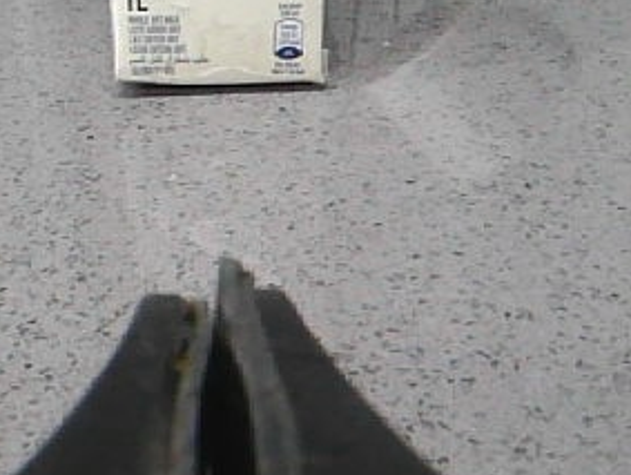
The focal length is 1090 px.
Operator: How much distance separates the camera from point [273, 349] (inches)? Return JSON.
Robot: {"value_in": 4.1}
Operator: How much distance separates the camera from point [63, 32] (inches)? Return JSON.
Robot: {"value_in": 17.2}
Operator: How much distance separates the camera from point [612, 199] (inches)? Return JSON.
Robot: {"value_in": 12.5}
Operator: How much distance separates the camera from point [25, 458] (inches)? Return JSON.
Robot: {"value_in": 8.7}
Operator: How much distance separates the camera from point [516, 192] (inches)? Return JSON.
Robot: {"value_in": 12.6}
Operator: How much distance separates the camera from point [34, 224] (inches)? Return JSON.
Robot: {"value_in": 11.9}
